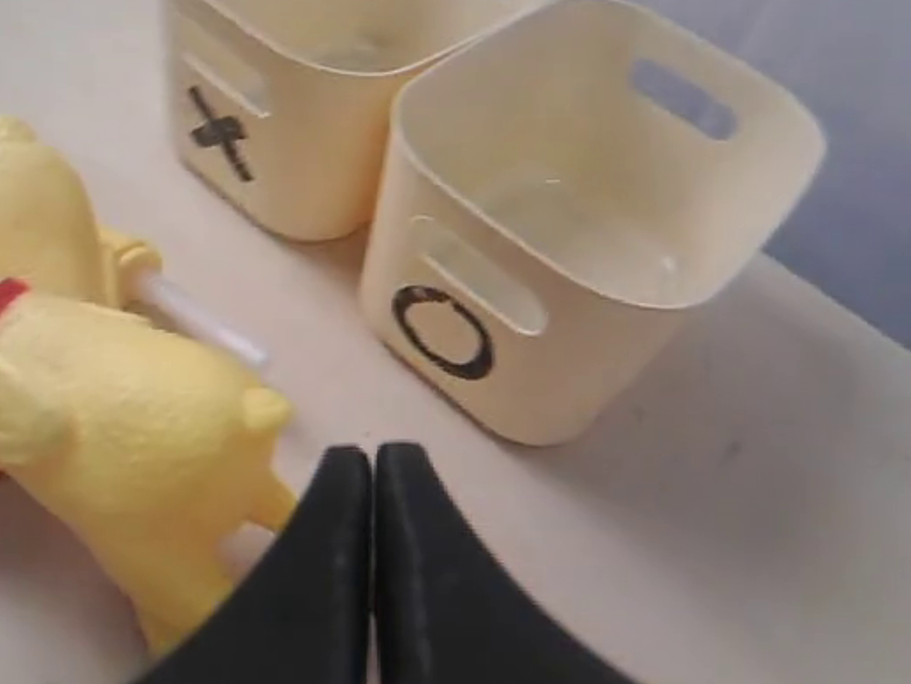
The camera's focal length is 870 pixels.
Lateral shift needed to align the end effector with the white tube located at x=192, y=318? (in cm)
left 9.7 cm
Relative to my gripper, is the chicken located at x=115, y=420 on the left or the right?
left
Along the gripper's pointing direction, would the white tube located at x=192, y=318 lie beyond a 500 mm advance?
no
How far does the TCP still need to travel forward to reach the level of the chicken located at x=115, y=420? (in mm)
158 mm
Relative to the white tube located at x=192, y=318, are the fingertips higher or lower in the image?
lower
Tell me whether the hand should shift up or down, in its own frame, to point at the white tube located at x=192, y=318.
down
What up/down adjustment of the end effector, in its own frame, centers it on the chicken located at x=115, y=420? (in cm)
down 7.6 cm
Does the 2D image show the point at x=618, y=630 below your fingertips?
yes
